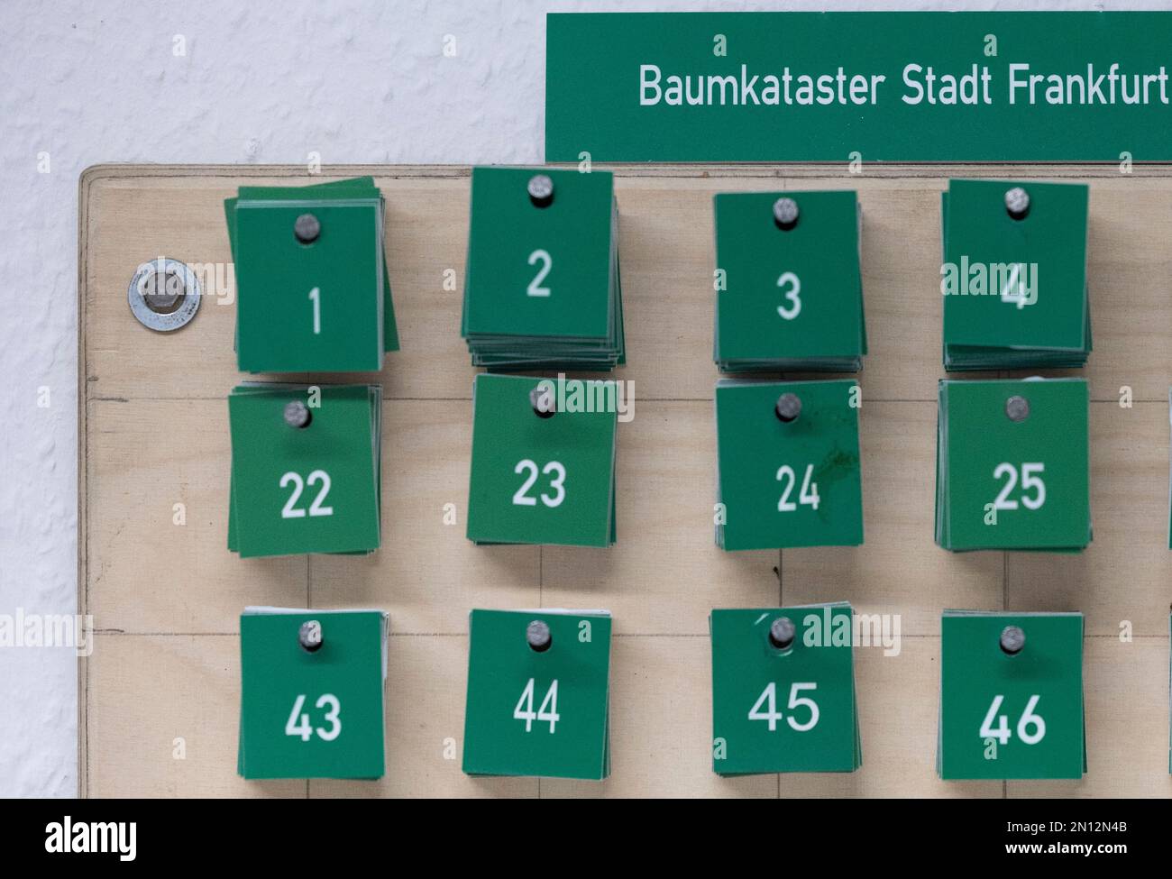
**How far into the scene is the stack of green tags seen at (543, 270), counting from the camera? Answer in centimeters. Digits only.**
41.6

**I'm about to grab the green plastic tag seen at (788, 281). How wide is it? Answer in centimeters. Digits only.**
4.1

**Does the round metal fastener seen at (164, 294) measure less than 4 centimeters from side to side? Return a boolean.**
True

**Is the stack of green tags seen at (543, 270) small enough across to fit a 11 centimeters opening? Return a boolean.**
True

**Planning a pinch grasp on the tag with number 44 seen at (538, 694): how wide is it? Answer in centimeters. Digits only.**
4.1

